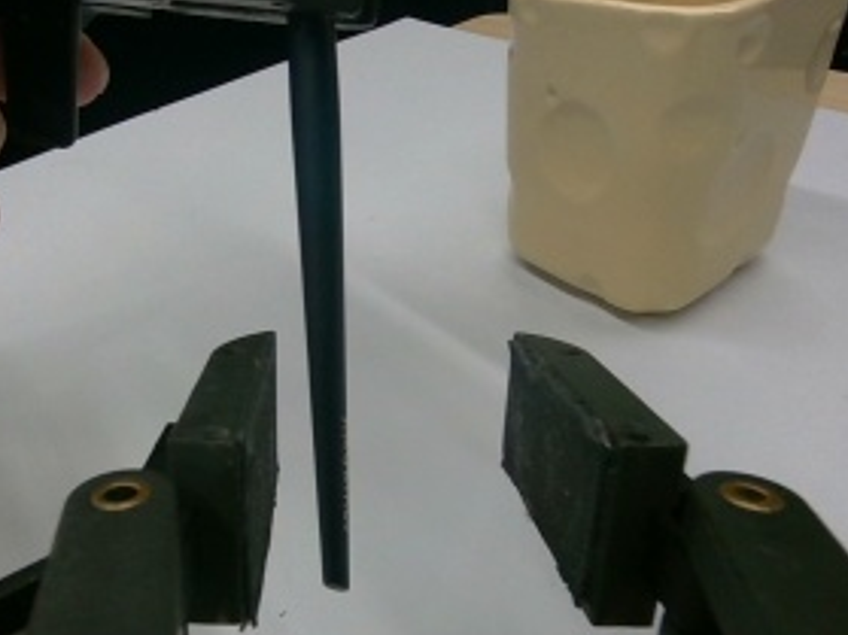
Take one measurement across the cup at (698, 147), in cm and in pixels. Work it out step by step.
True size: about 9.5 cm
Edge pixels: (509, 147), (800, 147)
Size in the image = 800 - 509 = 291 px
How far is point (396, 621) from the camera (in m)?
0.17
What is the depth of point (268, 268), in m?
0.31
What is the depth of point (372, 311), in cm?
27.3
